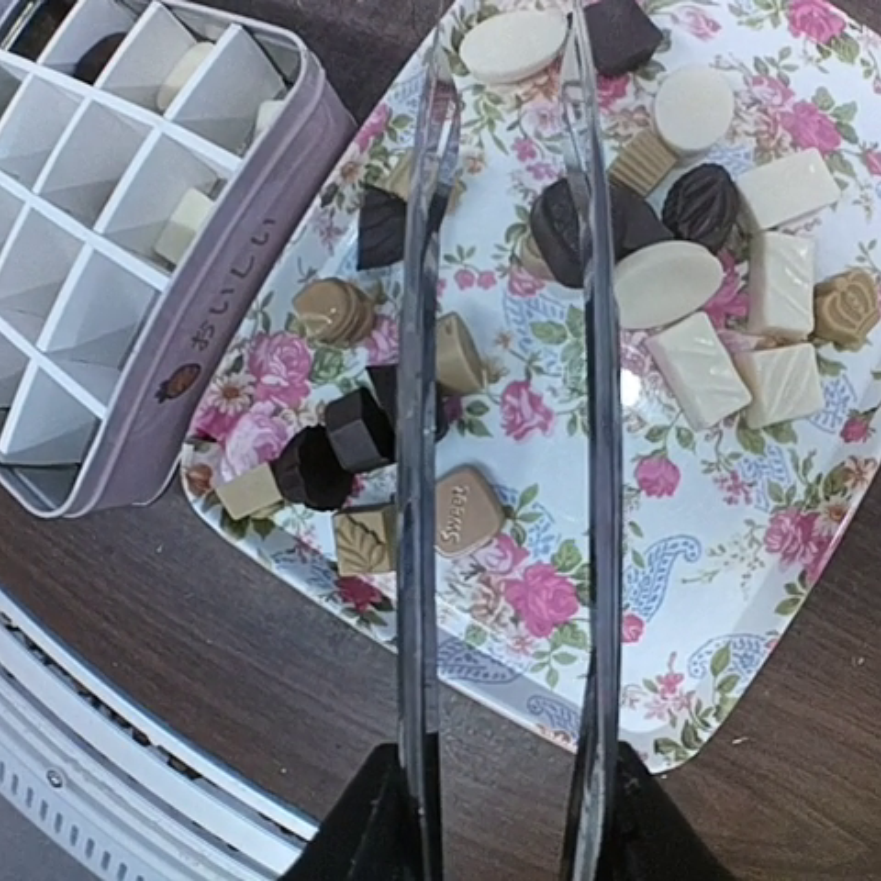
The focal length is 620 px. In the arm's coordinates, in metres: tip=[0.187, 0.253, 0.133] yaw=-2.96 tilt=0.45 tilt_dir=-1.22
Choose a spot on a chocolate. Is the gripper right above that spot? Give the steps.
Chocolate: at (702, 206)
Going straight down, the gripper lands at: (530, 604)
Gap right in the image ~ 0.060 m
Gap up in the image ~ 0.131 m
Image right, in the arm's axes = (cos(yaw), sin(yaw)) = (cos(-2.96), sin(-2.96)) = (-0.984, -0.181)
Image up, in the arm's axes = (-sin(yaw), cos(yaw)) = (0.181, -0.984)
Move = gap right * image right + gap up * image up = 0.060 * (-0.984, -0.181) + 0.131 * (0.181, -0.984) = (-0.035, -0.140) m
Target = tip + move = (0.187, 0.253) + (-0.035, -0.140) = (0.152, 0.113) m
Length of the move = sqrt((-0.035)**2 + (-0.140)**2) = 0.144 m
Lined up (within 0.02 m)? 0.144 >= 0.02, so no
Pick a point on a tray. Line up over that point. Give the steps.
Tray: at (738, 512)
Going straight down, the gripper lands at: (530, 604)
Gap right in the image ~ 0.072 m
Gap up in the image ~ 0.029 m
Image right, in the arm's axes = (cos(yaw), sin(yaw)) = (cos(-2.96), sin(-2.96)) = (-0.984, -0.181)
Image up, in the arm's axes = (-sin(yaw), cos(yaw)) = (0.181, -0.984)
Move = gap right * image right + gap up * image up = 0.072 * (-0.984, -0.181) + 0.029 * (0.181, -0.984) = (-0.066, -0.042) m
Target = tip + move = (0.187, 0.253) + (-0.066, -0.042) = (0.121, 0.211) m
Length of the move = sqrt((-0.066)**2 + (-0.042)**2) = 0.078 m
Already lined up (within 0.02 m)? 0.078 >= 0.02, so no
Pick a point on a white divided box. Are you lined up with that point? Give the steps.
White divided box: at (33, 276)
Going straight down, the gripper lands at: (530, 604)
Gap right in the image ~ -0.189 m
Gap up in the image ~ 0.123 m
Image right, in the arm's axes = (cos(yaw), sin(yaw)) = (cos(-2.96), sin(-2.96)) = (-0.984, -0.181)
Image up, in the arm's axes = (-sin(yaw), cos(yaw)) = (0.181, -0.984)
Move = gap right * image right + gap up * image up = -0.189 * (-0.984, -0.181) + 0.123 * (0.181, -0.984) = (0.208, -0.087) m
Target = tip + move = (0.187, 0.253) + (0.208, -0.087) = (0.395, 0.166) m
Length of the move = sqrt(0.208**2 + (-0.087)**2) = 0.225 m
Lined up (within 0.02 m)? 0.225 >= 0.02, so no
